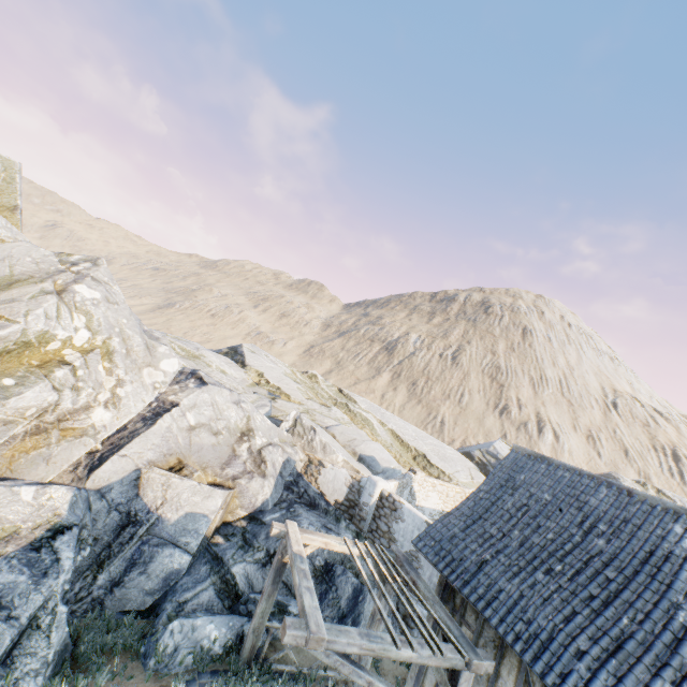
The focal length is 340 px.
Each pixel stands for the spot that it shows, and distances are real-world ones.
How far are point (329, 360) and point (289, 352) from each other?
9.29 metres

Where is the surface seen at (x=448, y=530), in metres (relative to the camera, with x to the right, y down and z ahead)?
(2.46, 4.40, 8.07)

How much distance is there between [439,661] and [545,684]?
1.53 m

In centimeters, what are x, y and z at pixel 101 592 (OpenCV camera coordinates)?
(-566, 581, 803)

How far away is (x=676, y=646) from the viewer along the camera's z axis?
4.95 meters

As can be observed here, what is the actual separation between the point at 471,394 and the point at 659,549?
194 feet

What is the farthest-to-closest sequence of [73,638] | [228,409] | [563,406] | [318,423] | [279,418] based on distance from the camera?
[563,406] > [318,423] > [279,418] > [228,409] > [73,638]

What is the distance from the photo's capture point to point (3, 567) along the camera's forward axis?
6.07 m

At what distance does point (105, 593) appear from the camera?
807 cm

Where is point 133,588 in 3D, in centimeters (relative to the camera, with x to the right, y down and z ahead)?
(-505, 591, 827)

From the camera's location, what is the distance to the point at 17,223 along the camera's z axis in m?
16.3

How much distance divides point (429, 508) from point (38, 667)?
17.3 m

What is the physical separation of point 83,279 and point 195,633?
34.5 ft

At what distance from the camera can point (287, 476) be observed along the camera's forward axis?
13.2 metres

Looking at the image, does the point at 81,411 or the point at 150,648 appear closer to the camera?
the point at 150,648

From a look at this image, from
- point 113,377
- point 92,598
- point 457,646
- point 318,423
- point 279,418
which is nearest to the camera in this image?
point 457,646

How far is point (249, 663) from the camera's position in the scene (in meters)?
7.30

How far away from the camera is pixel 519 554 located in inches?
276

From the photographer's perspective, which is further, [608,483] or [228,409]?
[228,409]

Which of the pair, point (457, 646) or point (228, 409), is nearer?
point (457, 646)

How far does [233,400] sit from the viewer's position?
43.9 feet

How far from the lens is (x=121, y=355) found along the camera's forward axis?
10.7 metres

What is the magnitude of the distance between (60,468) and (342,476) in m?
9.45
